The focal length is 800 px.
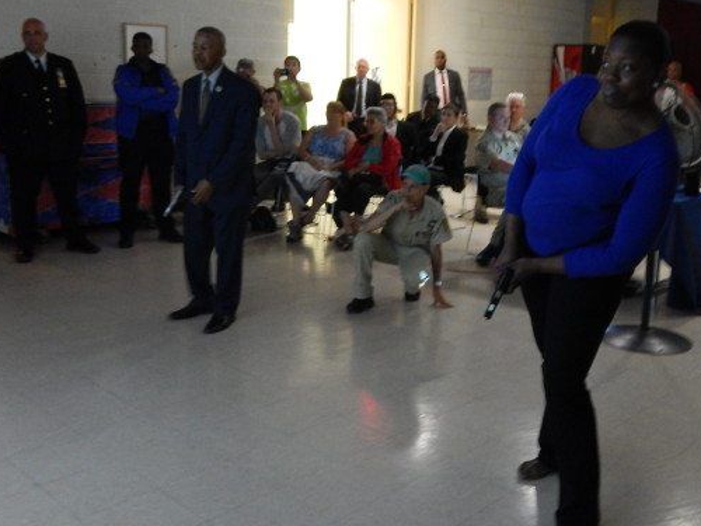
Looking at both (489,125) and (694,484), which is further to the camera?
(489,125)

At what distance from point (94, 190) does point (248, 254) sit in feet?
4.85

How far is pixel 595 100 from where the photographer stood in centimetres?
217

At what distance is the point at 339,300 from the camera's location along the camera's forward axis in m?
4.87

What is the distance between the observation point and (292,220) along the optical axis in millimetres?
6492

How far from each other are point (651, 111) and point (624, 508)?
4.38 ft

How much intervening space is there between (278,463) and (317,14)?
8.99 metres

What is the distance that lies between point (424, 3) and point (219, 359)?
7.58 metres

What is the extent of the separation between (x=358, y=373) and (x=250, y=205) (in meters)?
1.10

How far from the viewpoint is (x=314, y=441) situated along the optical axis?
3.07m

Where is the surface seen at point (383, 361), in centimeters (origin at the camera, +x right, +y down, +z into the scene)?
(16, 47, 391)

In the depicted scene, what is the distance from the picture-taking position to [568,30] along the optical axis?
12.1 metres

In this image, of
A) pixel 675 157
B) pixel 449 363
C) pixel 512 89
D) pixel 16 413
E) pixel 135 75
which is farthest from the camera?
pixel 512 89

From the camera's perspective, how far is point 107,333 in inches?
167

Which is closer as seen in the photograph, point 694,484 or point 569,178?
point 569,178

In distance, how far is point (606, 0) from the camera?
13563 mm

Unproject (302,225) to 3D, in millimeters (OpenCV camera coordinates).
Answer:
(-382, -303, 6389)

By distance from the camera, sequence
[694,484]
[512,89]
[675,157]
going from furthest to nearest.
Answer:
1. [512,89]
2. [694,484]
3. [675,157]

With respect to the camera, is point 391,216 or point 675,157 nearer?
point 675,157

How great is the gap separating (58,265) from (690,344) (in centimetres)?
406

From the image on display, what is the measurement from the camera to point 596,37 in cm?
1386

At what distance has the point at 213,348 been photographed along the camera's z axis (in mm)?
4030

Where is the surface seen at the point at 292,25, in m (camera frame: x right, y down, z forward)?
(-0.78, -3.17, 10.63)
